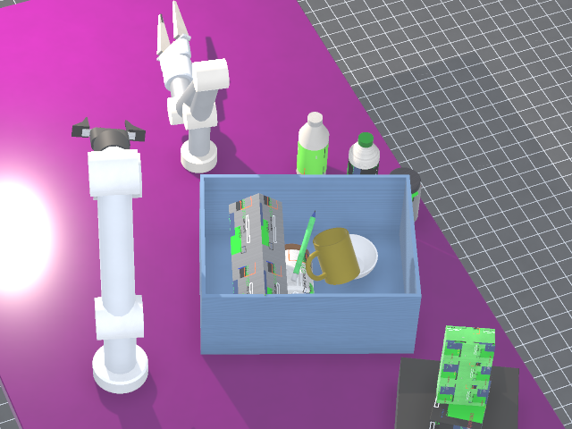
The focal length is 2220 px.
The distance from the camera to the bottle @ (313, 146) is 4.37 m.
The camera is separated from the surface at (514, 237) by 5.25 m.
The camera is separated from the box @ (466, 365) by 3.87 m.
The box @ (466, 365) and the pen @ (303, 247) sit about 0.46 m from each other.
